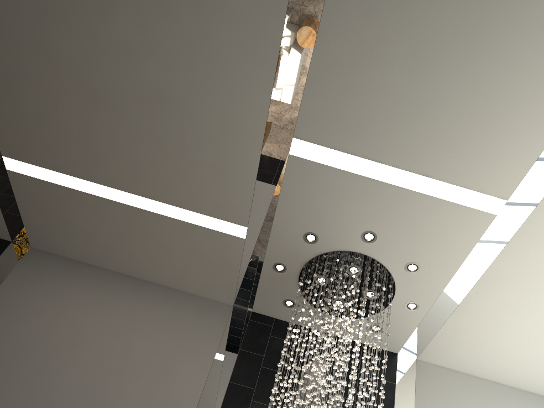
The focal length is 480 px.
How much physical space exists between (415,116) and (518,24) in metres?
1.04

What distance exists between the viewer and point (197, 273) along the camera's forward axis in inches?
270

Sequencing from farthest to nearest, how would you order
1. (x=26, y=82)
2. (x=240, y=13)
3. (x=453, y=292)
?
(x=453, y=292)
(x=26, y=82)
(x=240, y=13)

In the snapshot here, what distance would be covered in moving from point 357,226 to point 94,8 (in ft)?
11.2

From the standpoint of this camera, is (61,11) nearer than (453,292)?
Yes

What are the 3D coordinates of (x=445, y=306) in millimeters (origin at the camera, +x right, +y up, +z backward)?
(2306, -1334, -6189)

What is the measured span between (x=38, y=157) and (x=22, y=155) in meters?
0.21

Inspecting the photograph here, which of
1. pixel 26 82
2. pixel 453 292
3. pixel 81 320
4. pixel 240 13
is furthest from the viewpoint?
pixel 81 320

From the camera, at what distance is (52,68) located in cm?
542

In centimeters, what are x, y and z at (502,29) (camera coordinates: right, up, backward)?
(186, 136, -427)

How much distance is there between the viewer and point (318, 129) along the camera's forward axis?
202 inches

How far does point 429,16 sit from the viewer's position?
4337 millimetres

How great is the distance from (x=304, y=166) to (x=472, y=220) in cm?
195

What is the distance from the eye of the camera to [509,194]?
507cm

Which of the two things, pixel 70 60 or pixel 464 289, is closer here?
pixel 70 60

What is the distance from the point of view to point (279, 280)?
658 centimetres

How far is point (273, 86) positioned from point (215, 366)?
3626 millimetres

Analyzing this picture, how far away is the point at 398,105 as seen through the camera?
4.81m

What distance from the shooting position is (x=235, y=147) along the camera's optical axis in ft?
18.0

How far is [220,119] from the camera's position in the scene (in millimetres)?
5323

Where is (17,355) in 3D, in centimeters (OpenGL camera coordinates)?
(-329, -192, -591)

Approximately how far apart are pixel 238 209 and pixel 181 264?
145 cm

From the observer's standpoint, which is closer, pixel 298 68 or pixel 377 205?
pixel 298 68
